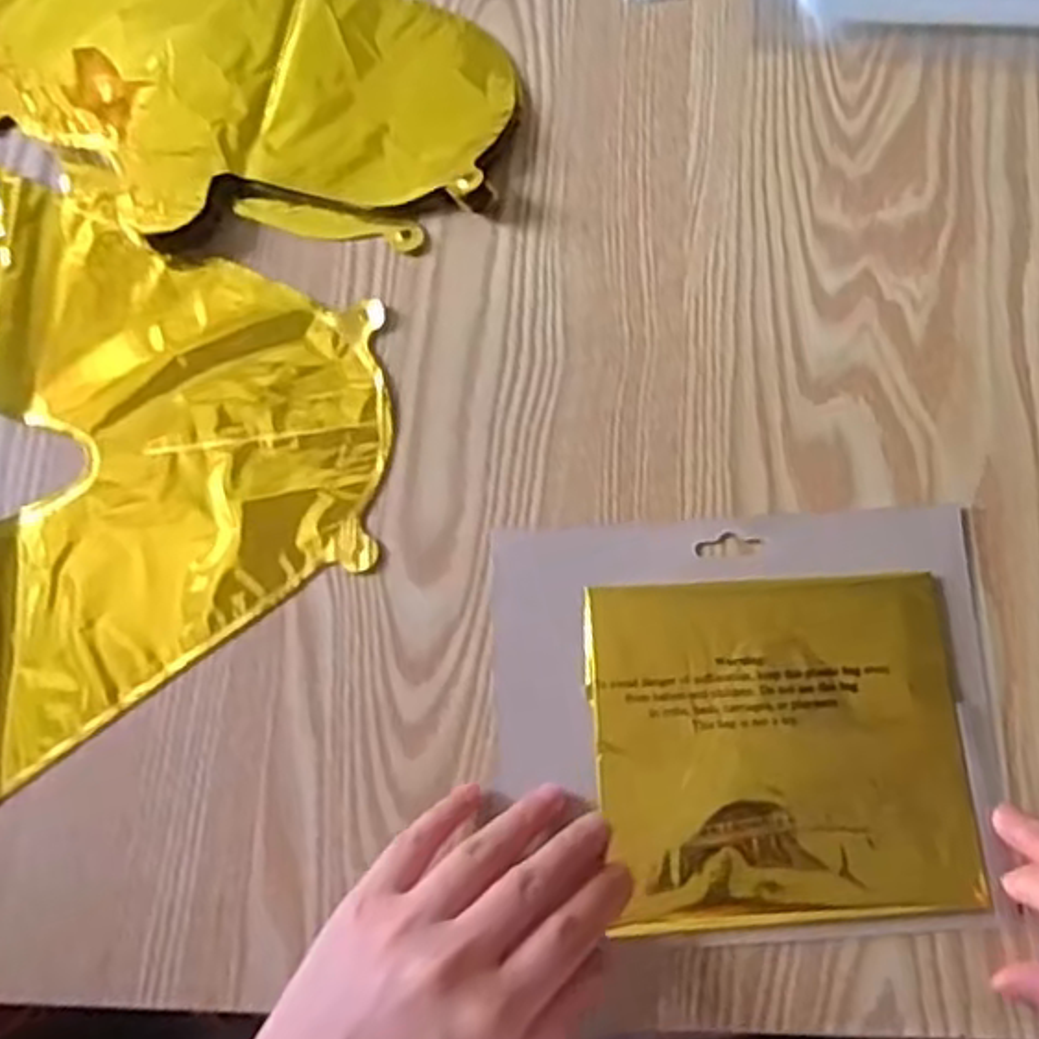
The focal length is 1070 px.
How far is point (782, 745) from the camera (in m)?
0.416
